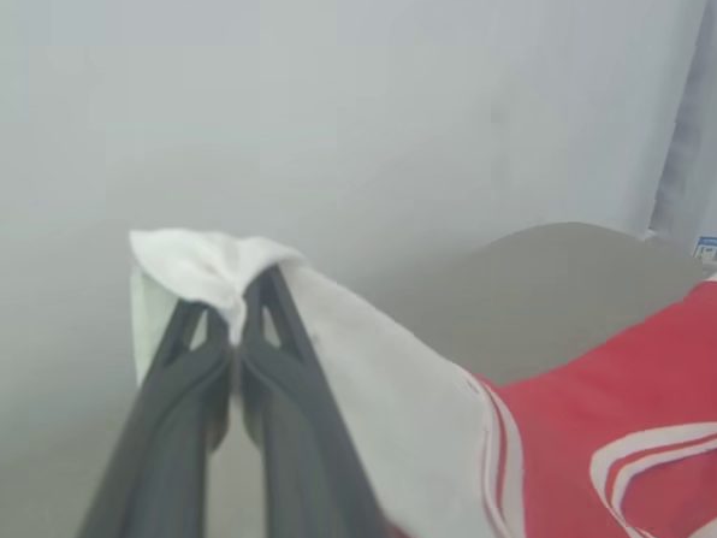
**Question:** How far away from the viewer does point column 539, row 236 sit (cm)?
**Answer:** It's roughly 94.4 centimeters from the lens.

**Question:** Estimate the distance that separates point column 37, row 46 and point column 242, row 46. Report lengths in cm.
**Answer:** Roughly 20.2 centimeters in a straight line.

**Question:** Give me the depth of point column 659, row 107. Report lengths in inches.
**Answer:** 40.0 inches or so.

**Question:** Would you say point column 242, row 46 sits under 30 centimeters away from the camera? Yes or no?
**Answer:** no

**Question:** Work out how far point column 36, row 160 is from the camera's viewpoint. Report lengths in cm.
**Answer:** 51.1 centimeters or so.

